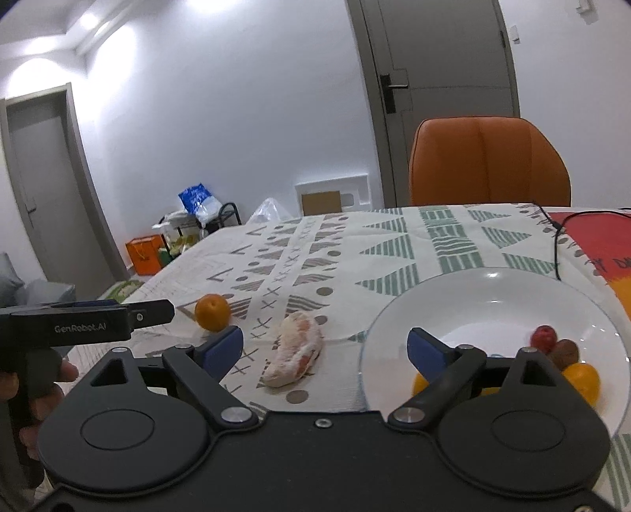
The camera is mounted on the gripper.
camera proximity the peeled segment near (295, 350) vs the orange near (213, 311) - The peeled segment
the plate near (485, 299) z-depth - 237 millimetres
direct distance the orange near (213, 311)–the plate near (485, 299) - 274 millimetres
